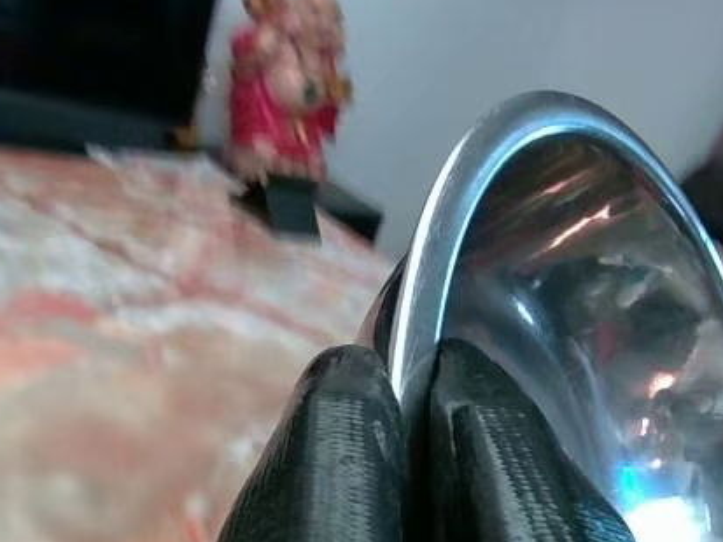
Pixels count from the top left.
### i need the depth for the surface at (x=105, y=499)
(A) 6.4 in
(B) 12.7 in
(B) 12.7 in

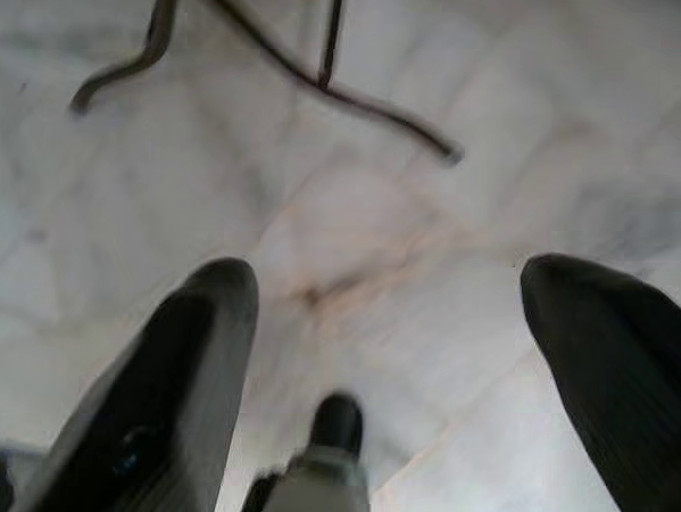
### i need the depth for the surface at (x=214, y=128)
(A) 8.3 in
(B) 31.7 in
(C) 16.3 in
(B) 31.7 in

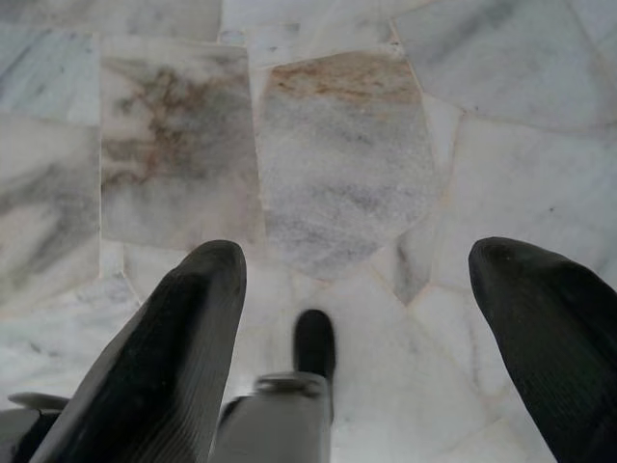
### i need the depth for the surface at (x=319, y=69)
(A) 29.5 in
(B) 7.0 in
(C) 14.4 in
(A) 29.5 in

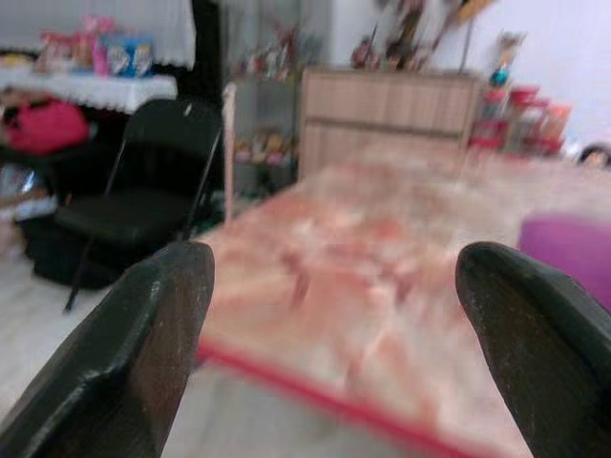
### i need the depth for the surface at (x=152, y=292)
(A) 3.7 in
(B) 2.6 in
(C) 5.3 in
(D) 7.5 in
(B) 2.6 in

